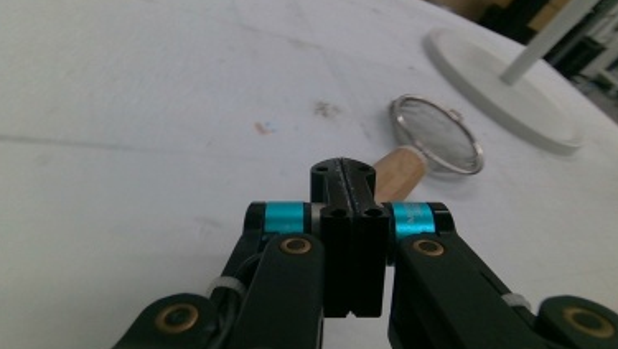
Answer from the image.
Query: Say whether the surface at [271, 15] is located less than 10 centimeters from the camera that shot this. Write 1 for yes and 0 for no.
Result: 0
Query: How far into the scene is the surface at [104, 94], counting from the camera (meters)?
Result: Maybe 0.150 meters.
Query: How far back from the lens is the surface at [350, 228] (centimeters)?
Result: It's about 7.8 centimeters away.
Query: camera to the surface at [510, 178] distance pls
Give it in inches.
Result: About 10.7 inches from the camera.
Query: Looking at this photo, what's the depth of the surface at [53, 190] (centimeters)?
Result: The camera is 11.4 centimeters from the surface at [53, 190].
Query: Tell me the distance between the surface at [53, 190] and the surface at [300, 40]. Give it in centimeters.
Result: About 20.4 centimeters apart.
